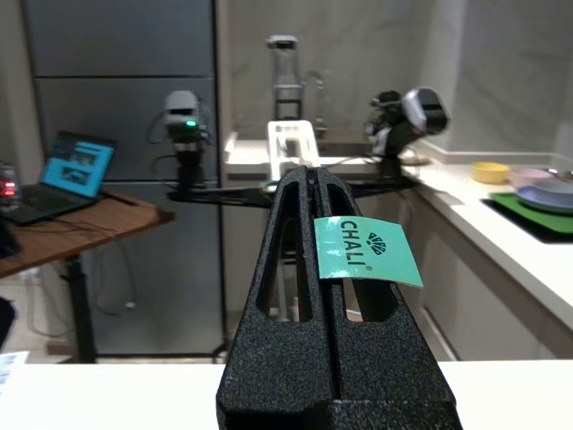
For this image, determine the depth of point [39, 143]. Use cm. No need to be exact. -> 156 centimetres
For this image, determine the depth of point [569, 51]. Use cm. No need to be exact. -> 149 centimetres
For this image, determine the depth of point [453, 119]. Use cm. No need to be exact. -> 157 centimetres
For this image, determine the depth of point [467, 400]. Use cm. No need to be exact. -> 52 centimetres
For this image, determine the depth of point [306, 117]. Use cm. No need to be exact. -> 213 centimetres
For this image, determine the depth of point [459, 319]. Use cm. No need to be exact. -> 121 centimetres
